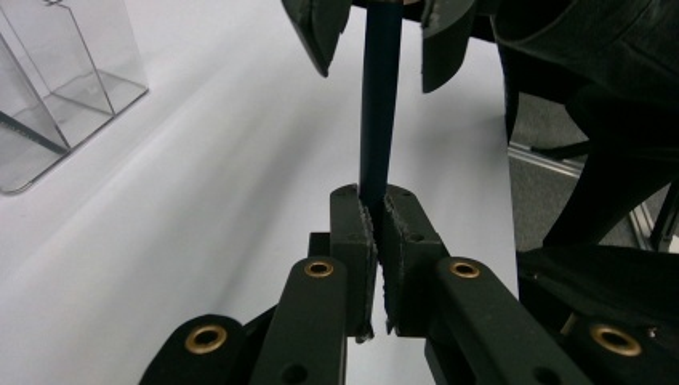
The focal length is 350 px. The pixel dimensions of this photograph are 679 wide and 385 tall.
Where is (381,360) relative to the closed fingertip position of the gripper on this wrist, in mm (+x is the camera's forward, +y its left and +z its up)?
(68, -12, -81)

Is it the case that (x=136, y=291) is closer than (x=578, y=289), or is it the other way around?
(x=136, y=291)

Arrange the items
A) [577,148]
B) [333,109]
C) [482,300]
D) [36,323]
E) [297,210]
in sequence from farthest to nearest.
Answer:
[577,148] → [333,109] → [297,210] → [36,323] → [482,300]

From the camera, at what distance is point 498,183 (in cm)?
27.9

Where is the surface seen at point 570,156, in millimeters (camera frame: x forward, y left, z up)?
(1303, -883, 134)

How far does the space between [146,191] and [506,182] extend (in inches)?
10.54

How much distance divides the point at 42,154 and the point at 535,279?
435 mm

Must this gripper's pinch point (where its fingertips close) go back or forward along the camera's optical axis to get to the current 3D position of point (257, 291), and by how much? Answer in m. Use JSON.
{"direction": "forward", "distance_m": 0.081}

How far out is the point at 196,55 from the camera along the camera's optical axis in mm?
326

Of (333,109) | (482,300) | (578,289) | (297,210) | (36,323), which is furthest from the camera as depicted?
(578,289)

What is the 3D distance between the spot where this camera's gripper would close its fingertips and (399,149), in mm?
182

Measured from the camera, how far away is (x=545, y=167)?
129.9 centimetres

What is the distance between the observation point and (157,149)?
0.811ft

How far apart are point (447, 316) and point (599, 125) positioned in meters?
0.35

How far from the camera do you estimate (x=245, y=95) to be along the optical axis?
11.78 inches

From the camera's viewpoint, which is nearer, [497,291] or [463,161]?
[497,291]

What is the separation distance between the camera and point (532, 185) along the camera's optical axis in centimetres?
122.9

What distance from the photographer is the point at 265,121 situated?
0.926 feet

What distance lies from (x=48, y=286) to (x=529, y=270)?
42.8 cm

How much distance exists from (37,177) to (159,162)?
7.1 cm

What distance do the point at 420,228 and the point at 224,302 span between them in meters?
0.14

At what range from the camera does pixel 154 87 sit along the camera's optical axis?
289 millimetres

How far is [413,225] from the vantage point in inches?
3.43

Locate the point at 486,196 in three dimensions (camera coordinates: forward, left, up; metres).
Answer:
(0.268, -0.115, -0.004)

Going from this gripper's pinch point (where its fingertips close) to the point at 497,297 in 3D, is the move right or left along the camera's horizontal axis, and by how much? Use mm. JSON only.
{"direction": "right", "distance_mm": 19}

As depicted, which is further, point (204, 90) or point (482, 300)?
point (204, 90)

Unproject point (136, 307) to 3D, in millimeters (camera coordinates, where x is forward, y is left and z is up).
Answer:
(179, 104, -60)
